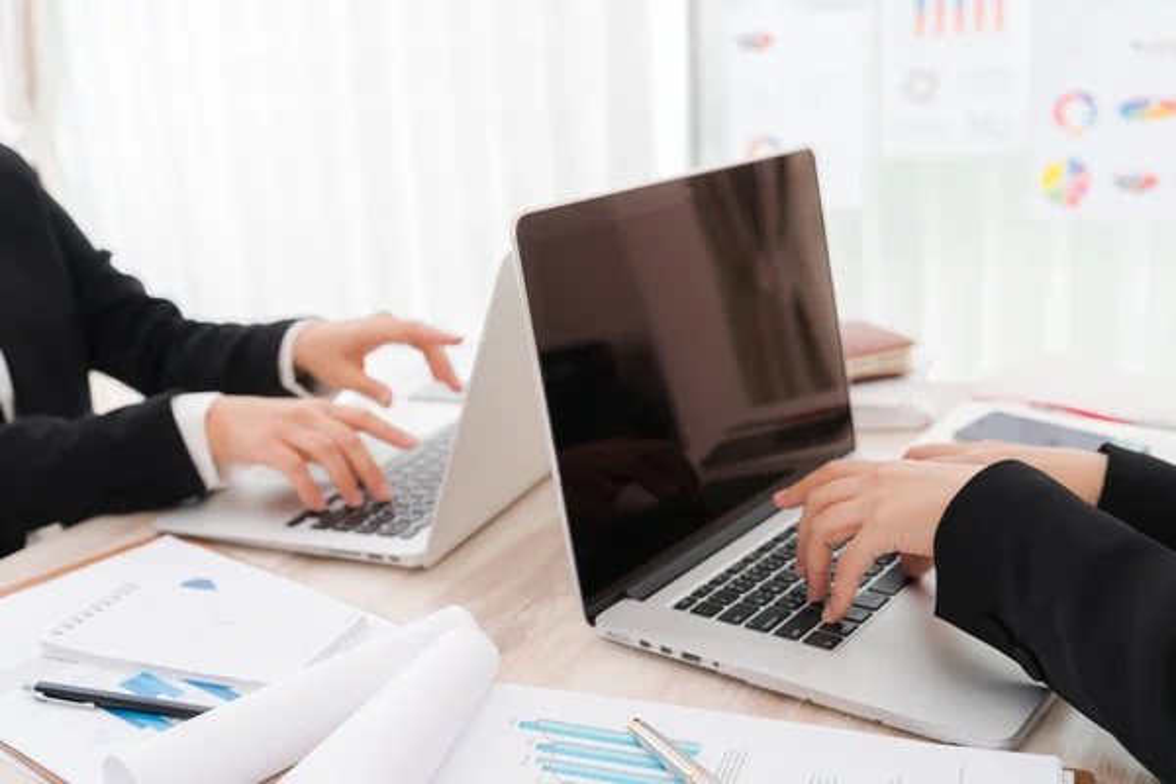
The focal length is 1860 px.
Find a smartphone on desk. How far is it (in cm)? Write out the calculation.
Position in the image: (1039, 434)
Edge pixels: (961, 428), (1147, 445)
Size in the image = √((1147 − 961)² + (445 − 428)²) = 187 px
Physical size ≈ 14.7 cm
Depth = focal length × physical size / size in the image = 1860 × 14.7 / 187 = 146.2 cm
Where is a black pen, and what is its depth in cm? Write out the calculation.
Position in the image: (112, 700)
Edge pixels: (26, 688), (208, 710)
Size in the image = √((208 − 26)² + (710 − 688)²) = 183 px
Physical size ≈ 10.8 cm
Depth = focal length × physical size / size in the image = 1860 × 10.8 / 183 = 109.8 cm
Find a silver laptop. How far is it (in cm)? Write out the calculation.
Position in the image: (716, 440)
Edge pixels: (592, 198), (922, 734)
Size in the image = √((922 − 592)² + (734 − 198)²) = 629 px
Physical size ≈ 40.7 cm
Depth = focal length × physical size / size in the image = 1860 × 40.7 / 629 = 120.4 cm
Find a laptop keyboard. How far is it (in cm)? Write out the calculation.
Position in the image: (786, 598)
Edge pixels: (683, 596), (902, 588)
Size in the image = √((902 − 683)² + (596 − 588)²) = 219 px
Physical size ≈ 13.9 cm
Depth = focal length × physical size / size in the image = 1860 × 13.9 / 219 = 118.1 cm
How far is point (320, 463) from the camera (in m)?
1.36
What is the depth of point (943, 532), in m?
1.09
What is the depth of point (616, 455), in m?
1.18
